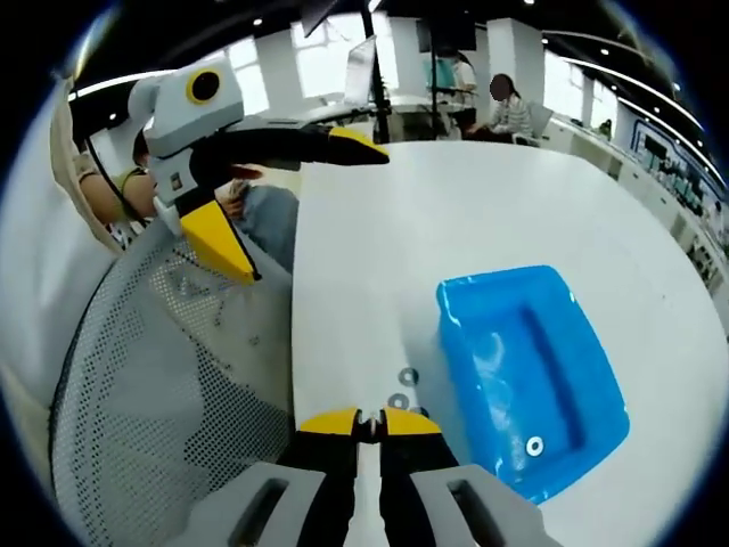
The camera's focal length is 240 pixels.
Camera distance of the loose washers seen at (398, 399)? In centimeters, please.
17.2 cm.
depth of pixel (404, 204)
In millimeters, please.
350 mm.
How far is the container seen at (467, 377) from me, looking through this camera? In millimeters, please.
140 mm.
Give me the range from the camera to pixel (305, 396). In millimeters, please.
180 mm.
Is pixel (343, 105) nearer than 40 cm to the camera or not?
No.
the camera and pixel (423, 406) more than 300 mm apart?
No.
